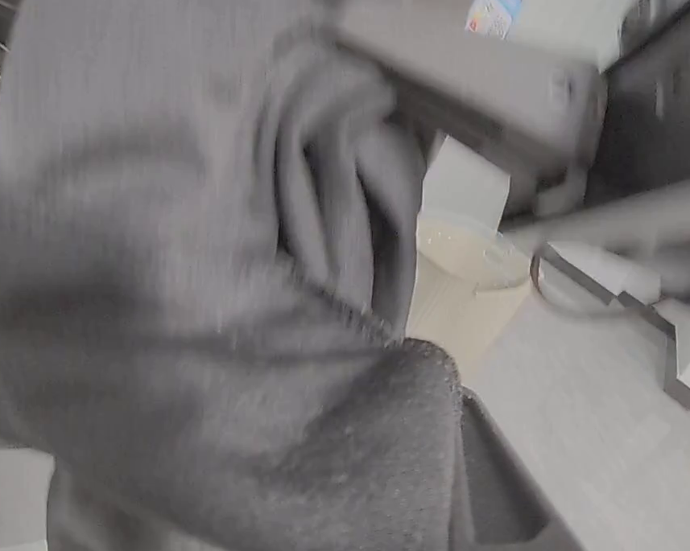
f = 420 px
1. Which has the larger distance to the camera, pixel [486, 364] or pixel [664, 259]?
Pixel [486, 364].
2. Which has the larger distance to the camera, pixel [638, 380] or pixel [293, 33]?
Pixel [638, 380].
3. Which has the larger distance to the camera, pixel [689, 209] or pixel [448, 300]?
Pixel [448, 300].
4. Looking at this photo, what's the depth of pixel [542, 337]? In metres, please. Round it.
I'd estimate 1.49 m.
